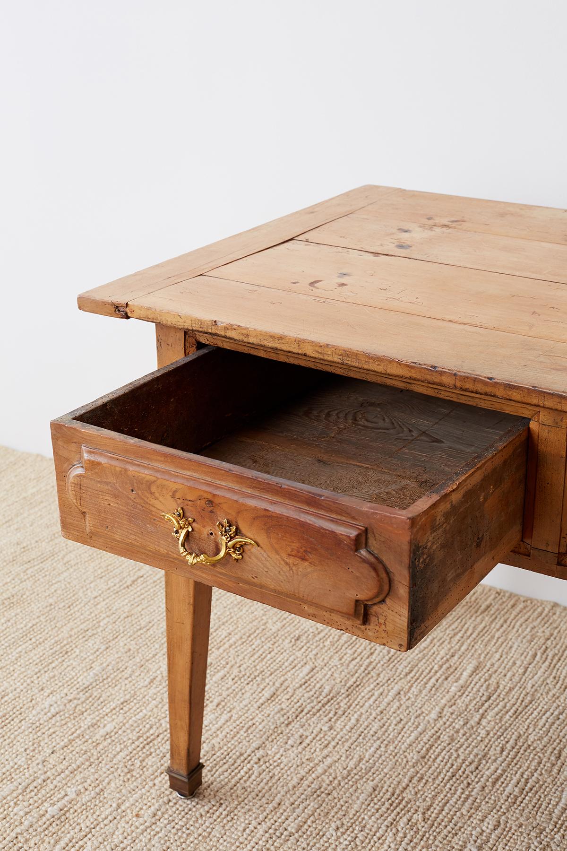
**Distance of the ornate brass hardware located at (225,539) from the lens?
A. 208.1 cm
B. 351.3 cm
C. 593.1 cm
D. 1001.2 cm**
A.

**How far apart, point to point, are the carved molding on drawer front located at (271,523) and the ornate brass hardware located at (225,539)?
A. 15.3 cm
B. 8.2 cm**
B.

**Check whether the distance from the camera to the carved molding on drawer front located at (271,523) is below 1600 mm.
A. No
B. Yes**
A.

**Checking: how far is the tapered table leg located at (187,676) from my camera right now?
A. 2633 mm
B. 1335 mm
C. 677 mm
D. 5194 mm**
A.

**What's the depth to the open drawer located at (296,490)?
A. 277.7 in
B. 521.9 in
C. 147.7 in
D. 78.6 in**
D.

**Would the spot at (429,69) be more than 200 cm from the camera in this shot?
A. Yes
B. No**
A.

